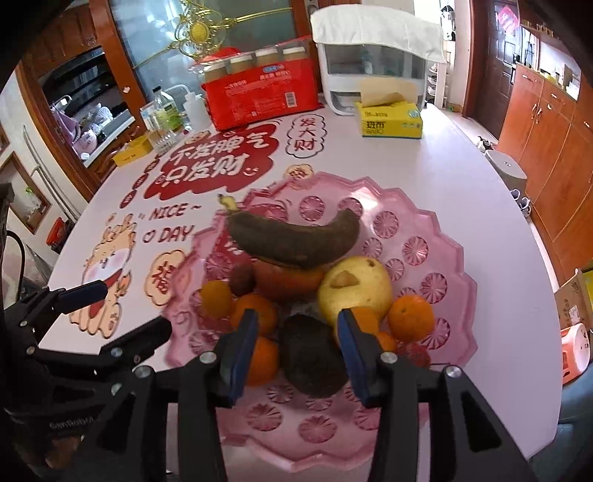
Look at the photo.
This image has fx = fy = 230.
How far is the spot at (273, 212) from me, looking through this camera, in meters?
0.251m
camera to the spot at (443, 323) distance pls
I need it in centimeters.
15.4cm
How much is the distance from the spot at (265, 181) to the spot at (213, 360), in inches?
13.1in
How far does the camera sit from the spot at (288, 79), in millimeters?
433mm
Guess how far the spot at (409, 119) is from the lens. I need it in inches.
13.7in
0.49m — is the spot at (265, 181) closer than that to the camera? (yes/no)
yes
